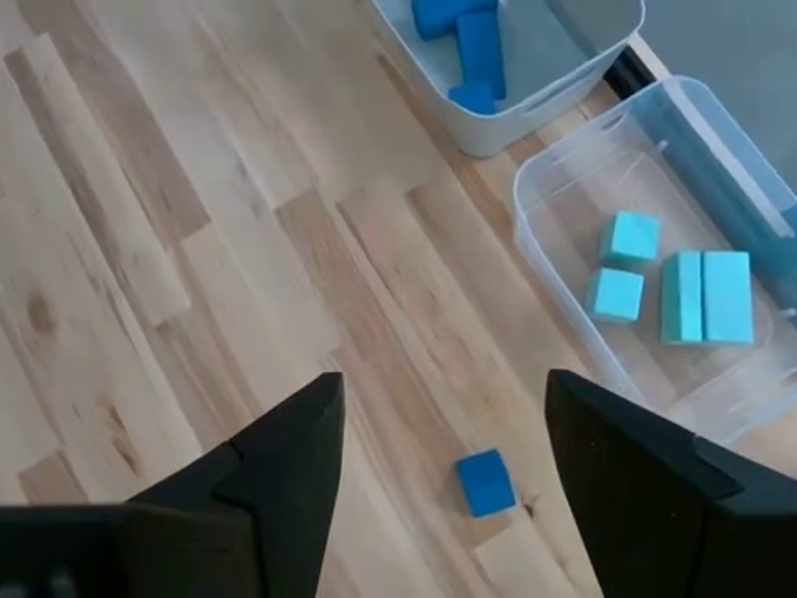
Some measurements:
Were the blue block @ column 480, row 467 and the teal bar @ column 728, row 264 swapped, would the camera then see the blue block @ column 480, row 467 to the right or left of the teal bar?
Answer: Right
If I'm looking into the lens and want the teal bar moved next to the blue block @ column 480, row 467, do I move it to my right or left?
Answer: Right
